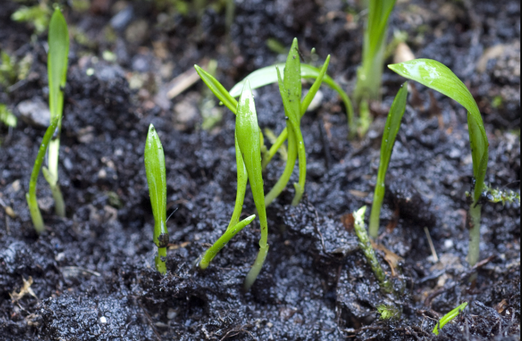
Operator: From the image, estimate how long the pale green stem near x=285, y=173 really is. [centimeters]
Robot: 2.0 cm
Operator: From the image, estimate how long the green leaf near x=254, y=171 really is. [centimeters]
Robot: 4.6 cm
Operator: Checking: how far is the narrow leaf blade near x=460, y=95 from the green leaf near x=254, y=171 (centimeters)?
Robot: 5.0 cm
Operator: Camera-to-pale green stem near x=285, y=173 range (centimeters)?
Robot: 12.7 cm
